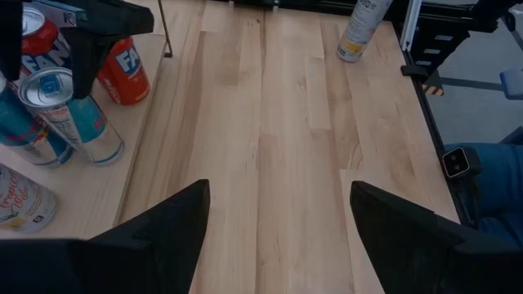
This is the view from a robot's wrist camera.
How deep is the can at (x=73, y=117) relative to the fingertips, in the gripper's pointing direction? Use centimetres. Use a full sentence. The forward offset of the can at (x=73, y=117) from the gripper's fingertips along the gripper's pointing direction is 17.3 centimetres.
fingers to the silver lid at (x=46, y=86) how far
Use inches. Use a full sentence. Right now, the silver lid at (x=46, y=86) is 11.2 inches from the gripper tips.
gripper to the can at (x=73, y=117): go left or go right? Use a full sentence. In the photo, the can at (x=73, y=117) is found to the left of the gripper.
